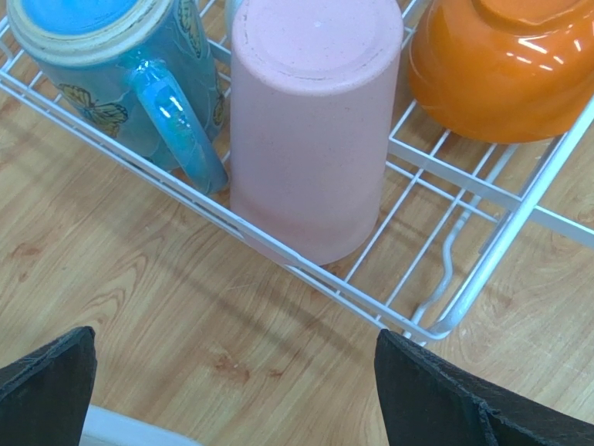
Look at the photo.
(1) In a horizontally flipped copy of this photo, which side would the pink cup at (312, 116) be on compared with the blue patterned mug at (106, 57), right or left? Answer in JSON.
Solution: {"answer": "left"}
(2) Using clock directions with 12 straight ahead, is the blue patterned mug at (106, 57) nearer 3 o'clock or 9 o'clock for someone behind the camera facing the same way? Answer in JSON.
Solution: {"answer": "9 o'clock"}
